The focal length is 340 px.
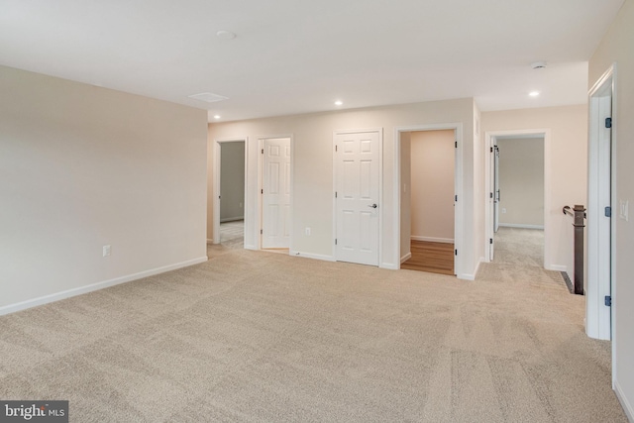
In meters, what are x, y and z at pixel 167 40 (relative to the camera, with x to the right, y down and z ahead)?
(-1.18, -1.35, 2.70)

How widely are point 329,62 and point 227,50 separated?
924 millimetres

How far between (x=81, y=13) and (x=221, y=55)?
3.43 ft

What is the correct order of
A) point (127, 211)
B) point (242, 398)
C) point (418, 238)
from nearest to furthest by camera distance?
point (242, 398) < point (127, 211) < point (418, 238)

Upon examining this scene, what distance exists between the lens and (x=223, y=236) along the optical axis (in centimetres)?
783

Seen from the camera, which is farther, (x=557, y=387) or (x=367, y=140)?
(x=367, y=140)

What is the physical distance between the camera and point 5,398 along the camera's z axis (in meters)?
1.99

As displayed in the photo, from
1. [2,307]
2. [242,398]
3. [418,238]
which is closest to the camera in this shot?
[242,398]

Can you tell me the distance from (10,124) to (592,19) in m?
4.97

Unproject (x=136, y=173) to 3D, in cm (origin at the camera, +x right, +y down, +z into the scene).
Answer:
(-235, -49, 446)

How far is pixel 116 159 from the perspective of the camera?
422 centimetres

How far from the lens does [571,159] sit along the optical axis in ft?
16.2

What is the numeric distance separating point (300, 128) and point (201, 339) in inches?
152

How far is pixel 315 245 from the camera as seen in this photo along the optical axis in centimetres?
569

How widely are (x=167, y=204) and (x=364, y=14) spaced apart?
3.79 meters

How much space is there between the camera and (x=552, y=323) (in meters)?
3.13

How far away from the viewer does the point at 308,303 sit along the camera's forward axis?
361cm

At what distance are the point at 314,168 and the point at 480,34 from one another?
133 inches

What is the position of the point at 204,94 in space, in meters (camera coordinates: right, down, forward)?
(-1.45, -1.50, 4.41)

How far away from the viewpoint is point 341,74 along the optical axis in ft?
11.7

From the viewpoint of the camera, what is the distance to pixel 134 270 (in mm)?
4480

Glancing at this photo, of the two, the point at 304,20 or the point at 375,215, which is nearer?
the point at 304,20

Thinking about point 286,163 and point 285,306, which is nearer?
point 285,306
